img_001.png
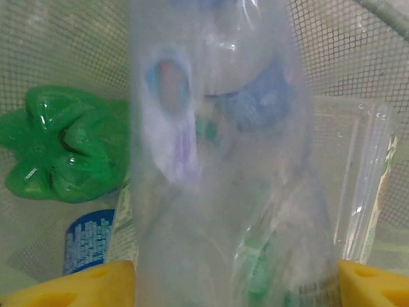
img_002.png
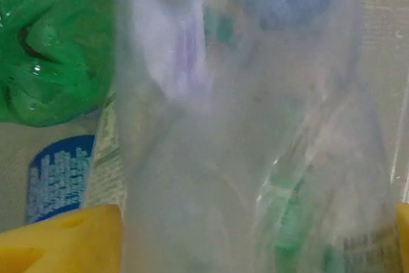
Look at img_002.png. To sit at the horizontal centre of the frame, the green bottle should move right.
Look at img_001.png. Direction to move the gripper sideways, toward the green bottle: left.
